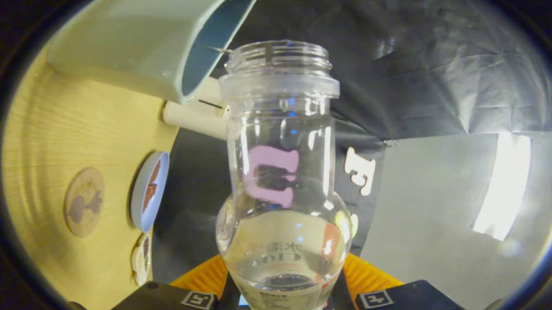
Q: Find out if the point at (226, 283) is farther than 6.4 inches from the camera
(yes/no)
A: No.
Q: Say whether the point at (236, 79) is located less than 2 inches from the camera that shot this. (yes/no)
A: No.
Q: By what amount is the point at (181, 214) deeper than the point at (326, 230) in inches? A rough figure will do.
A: About 26 inches.
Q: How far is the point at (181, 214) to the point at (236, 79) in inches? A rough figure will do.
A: Estimated: 34 inches.
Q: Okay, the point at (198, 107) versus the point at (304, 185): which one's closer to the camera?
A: That would be the point at (304, 185).
